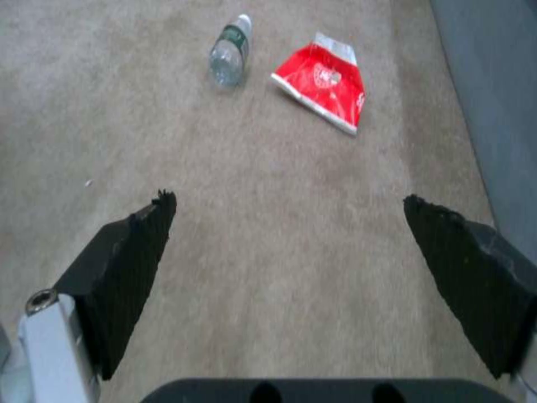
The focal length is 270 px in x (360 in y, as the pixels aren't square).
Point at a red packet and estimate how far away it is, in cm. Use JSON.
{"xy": [321, 76], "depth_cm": 46.6}
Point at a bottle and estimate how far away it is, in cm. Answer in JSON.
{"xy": [228, 56], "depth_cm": 43.8}
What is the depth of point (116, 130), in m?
0.407
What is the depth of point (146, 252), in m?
0.096
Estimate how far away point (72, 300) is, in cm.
6.7
